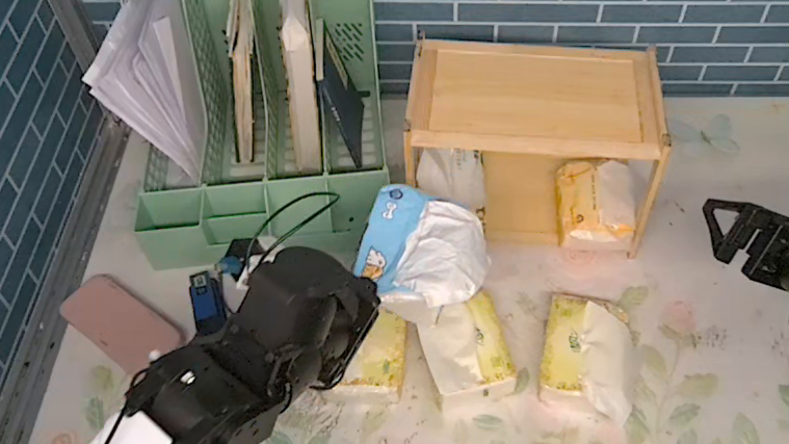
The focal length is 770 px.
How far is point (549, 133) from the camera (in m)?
0.91
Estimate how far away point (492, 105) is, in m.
0.94
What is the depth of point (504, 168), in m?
1.10
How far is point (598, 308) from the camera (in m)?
0.95
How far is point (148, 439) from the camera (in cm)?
49.9
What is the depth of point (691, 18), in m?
1.16
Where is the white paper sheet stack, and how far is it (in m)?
(151, 67), 0.903 m
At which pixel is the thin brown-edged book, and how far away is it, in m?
(242, 16), 1.031 m
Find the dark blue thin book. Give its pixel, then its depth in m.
(344, 106), 1.044 m
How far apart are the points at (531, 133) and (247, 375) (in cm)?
46.6
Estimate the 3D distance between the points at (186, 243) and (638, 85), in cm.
61.8
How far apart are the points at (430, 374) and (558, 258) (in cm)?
26.8
